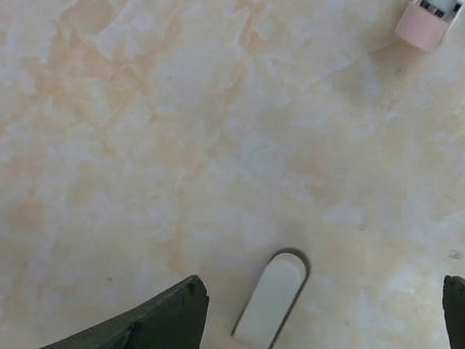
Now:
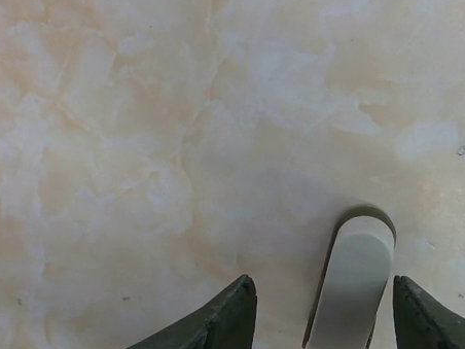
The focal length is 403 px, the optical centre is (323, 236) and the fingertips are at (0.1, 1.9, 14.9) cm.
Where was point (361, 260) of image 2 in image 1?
[280, 284]
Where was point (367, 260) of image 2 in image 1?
[285, 285]
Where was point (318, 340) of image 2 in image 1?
[241, 333]
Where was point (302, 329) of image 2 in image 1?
[232, 324]
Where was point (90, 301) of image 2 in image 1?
[81, 275]
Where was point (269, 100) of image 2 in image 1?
[246, 166]
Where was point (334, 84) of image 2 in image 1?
[291, 167]
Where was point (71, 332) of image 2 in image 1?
[59, 296]
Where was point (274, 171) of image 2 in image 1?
[239, 213]
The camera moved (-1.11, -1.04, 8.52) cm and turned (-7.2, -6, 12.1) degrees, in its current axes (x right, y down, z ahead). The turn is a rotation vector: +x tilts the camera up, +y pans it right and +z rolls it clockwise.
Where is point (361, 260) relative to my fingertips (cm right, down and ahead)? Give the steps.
Match in image 1: (280, 284)
Lens distortion: small
With the camera's turn undone = (280, 284) rotated by (7.2, 6, -12.1) degrees = (328, 237)
Shift in x = 328 - 361 = -33 px
Pixels from centre = 328 - 323 = 5 px
Depth = (focal length * move right - pixels from centre * move ahead) / shift = (403 * (-1.11) - 5 * 8.52) / (-33) = (-447.33 - 42.6) / (-33) = -489.93 / (-33) = 14.8 cm
Right of the camera = (x - centre x) * depth / focal length = (361 - 323) * 14.8 / 403 = 1.4 cm
Down from the camera = (y - centre y) * depth / focal length = (260 - 236) * 14.8 / 403 = 0.9 cm
From the fingertips = (right, down, depth) - fingertips = (1.4, 0.9, 14.8) - (0.1, 1.9, 14.9) = (1.3, -1.0, -0.1) cm
If I closed now, would that point be between the fingertips? maybe
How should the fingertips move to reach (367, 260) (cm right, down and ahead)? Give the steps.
Match in image 1: (285, 285)
Lens distortion: small
With the camera's turn undone = (285, 285) rotated by (7.2, 6, -12.1) degrees = (333, 237)
Shift in x = 333 - 367 = -34 px
Pixels from centre = 333 - 323 = 10 px
Depth = (focal length * move right - pixels from centre * move ahead) / shift = (403 * (-1.11) - 10 * 8.52) / (-34) = (-447.33 - 85.2) / (-34) = -532.53 / (-34) = 15.7 cm
Right of the camera = (x - centre x) * depth / focal length = (367 - 323) * 15.7 / 403 = 1.7 cm
Down from the camera = (y - centre y) * depth / focal length = (260 - 236) * 15.7 / 403 = 0.9 cm
From the fingertips = (right, down, depth) - fingertips = (1.7, 0.9, 15.7) - (0.1, 1.9, 14.9) = (1.6, -1.0, 0.8) cm
If I closed now, would that point be between the fingertips? maybe
